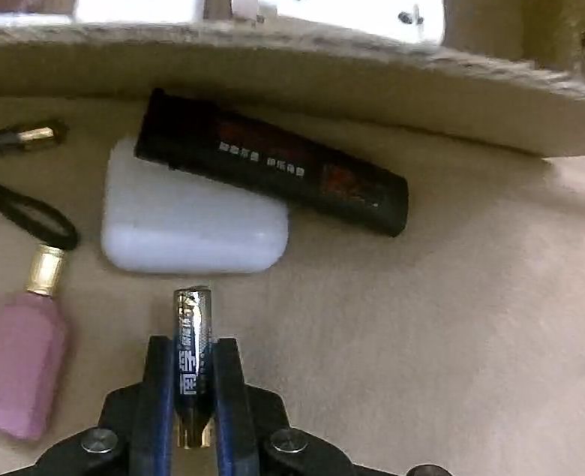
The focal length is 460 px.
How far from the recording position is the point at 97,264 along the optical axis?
134mm

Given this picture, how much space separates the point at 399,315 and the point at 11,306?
0.392 feet

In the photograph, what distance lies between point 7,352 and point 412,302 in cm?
12.4

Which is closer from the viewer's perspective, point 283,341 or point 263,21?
point 263,21

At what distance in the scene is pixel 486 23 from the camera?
0.146m

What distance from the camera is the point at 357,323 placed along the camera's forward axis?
0.440 feet

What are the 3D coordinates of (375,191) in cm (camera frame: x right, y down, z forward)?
(2.4, -1.3, 13.1)

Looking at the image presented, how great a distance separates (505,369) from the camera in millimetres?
133

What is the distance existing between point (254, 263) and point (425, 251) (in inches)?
2.07

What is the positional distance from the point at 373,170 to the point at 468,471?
0.323 feet

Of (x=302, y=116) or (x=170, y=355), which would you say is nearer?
(x=170, y=355)

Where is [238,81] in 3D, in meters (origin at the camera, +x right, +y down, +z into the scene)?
(-0.010, -0.031, 0.088)

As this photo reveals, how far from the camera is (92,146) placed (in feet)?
0.458

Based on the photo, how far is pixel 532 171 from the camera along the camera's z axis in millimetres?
142

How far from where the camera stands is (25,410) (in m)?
0.115

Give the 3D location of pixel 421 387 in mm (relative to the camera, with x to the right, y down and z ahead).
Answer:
(41, 44, 131)

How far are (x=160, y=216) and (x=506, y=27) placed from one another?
0.140m

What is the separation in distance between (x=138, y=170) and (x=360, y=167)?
64 millimetres

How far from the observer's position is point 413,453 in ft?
0.419

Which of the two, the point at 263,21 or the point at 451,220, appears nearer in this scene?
the point at 263,21

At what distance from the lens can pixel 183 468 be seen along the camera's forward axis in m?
0.124
